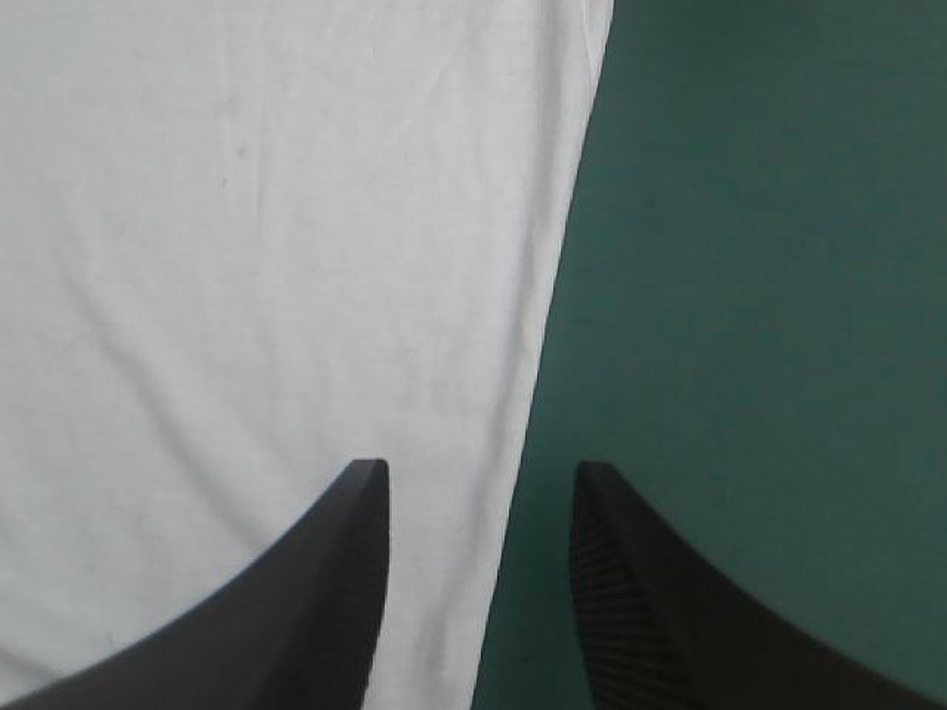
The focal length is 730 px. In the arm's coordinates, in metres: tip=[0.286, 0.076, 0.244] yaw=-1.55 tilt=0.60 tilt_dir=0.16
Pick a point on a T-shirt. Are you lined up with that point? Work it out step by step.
T-shirt: at (267, 222)
Spot straight below the gripper: (511, 501)
Error right in the image ≈ -0.104 m
Error up in the image ≈ 0.114 m
Image right, in the arm's axes = (cos(yaw), sin(yaw)) = (cos(-1.55), sin(-1.55)) = (0.021, -1.000)
Image up, in the arm's axes = (-sin(yaw), cos(yaw)) = (1.000, 0.021)
Move = error right · image right + error up · image up = -0.104 · (0.021, -1.000) + 0.114 · (1.000, 0.021) = (0.112, 0.106) m
Target = tip + move = (0.286, 0.076) + (0.112, 0.106) = (0.398, 0.182) m
Distance to move = √(0.112² + 0.106²) = 0.154 m
Lined up (within 0.02 m)? 0.154 ≥ 0.02, so no
